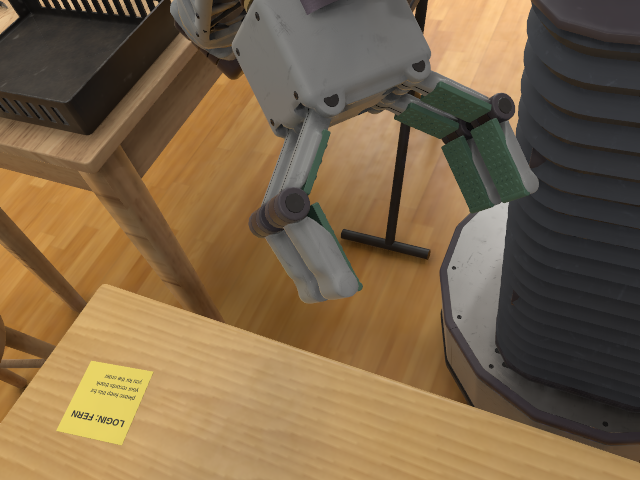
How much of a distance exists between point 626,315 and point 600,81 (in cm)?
37.3

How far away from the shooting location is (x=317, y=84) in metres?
0.280

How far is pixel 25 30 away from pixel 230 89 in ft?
3.565

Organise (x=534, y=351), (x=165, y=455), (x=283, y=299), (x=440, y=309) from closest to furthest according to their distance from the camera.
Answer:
(x=165, y=455) → (x=534, y=351) → (x=440, y=309) → (x=283, y=299)

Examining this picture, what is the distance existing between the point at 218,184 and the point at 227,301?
432 mm

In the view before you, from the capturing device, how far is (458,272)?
1.167 m

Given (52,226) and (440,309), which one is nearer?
(440,309)

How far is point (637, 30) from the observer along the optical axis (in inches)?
18.42

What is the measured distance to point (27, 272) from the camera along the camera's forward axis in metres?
1.742

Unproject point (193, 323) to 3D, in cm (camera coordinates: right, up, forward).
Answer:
(-13.5, -8.9, 63.0)

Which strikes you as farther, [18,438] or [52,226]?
[52,226]

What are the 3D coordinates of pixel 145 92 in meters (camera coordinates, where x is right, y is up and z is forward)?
(-0.255, 0.216, 0.864)

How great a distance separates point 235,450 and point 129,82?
22.49 inches

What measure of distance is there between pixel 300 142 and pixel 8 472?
48.7cm

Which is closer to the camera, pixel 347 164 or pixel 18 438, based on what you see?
pixel 18 438

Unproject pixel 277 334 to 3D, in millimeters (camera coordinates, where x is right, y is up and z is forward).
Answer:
(-105, -233, 1459)

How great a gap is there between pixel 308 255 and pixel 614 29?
1.179 ft

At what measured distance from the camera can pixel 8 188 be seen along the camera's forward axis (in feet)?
6.532

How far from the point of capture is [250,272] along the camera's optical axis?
1.589 m

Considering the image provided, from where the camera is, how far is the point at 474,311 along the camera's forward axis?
3.643ft

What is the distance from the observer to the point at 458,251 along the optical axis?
1197mm

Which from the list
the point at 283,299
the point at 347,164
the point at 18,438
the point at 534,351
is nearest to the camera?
the point at 18,438

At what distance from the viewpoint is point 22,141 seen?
848 millimetres
